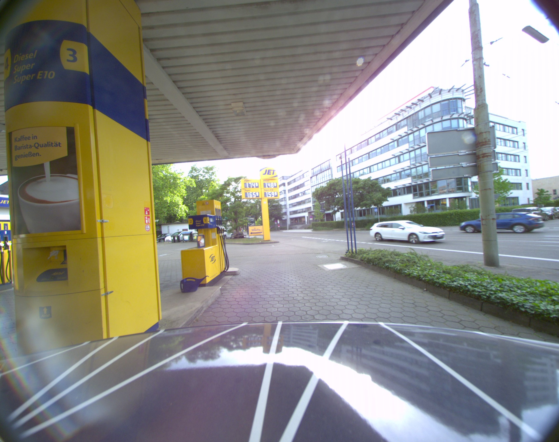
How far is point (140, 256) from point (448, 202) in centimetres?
4052

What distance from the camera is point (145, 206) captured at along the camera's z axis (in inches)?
104

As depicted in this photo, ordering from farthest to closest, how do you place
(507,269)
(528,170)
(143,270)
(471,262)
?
1. (528,170)
2. (471,262)
3. (507,269)
4. (143,270)

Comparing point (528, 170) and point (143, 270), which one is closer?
point (143, 270)

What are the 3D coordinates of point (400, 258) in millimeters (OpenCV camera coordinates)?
(3691, 1092, 6048)

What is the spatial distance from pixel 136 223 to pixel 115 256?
1.63ft

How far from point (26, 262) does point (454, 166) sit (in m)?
9.24

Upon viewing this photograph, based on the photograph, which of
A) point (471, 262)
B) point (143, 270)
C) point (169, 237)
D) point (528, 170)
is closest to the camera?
point (143, 270)

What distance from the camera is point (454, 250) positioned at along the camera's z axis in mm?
9986

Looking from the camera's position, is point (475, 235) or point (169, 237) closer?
point (475, 235)

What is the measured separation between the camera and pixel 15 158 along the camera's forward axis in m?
1.74

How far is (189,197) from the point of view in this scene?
210 feet

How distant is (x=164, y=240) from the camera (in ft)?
98.4

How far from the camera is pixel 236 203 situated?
966 inches

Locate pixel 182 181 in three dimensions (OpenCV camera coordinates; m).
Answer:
(-20.88, -8.91, 41.71)

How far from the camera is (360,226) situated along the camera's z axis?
1457 inches

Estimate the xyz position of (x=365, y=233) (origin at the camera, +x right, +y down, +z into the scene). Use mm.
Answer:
(7052, 874, 16297)

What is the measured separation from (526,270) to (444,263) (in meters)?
2.01

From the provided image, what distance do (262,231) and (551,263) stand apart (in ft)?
67.3

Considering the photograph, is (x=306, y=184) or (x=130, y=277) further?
(x=306, y=184)

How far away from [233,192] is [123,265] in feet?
82.3

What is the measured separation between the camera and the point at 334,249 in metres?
13.6

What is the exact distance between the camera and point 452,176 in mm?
6244
